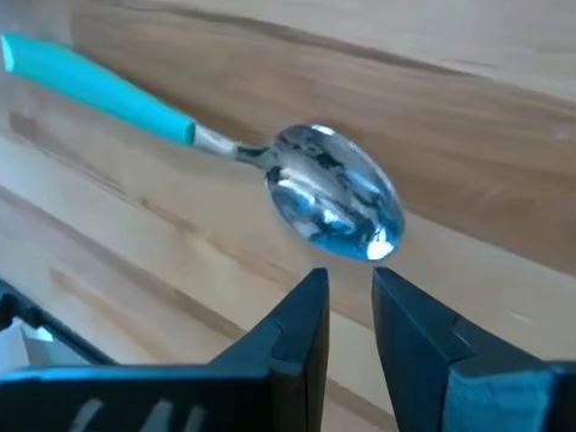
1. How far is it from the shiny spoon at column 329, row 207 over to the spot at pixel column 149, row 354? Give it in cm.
17.4 cm
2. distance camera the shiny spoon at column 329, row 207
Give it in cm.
12.4 cm
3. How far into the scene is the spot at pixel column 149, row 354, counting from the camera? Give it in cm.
24.0 cm
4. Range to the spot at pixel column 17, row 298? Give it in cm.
30.6 cm
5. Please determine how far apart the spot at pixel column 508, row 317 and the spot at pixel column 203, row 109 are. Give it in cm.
13.0 cm
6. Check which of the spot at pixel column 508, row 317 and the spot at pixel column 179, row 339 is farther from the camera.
The spot at pixel column 179, row 339
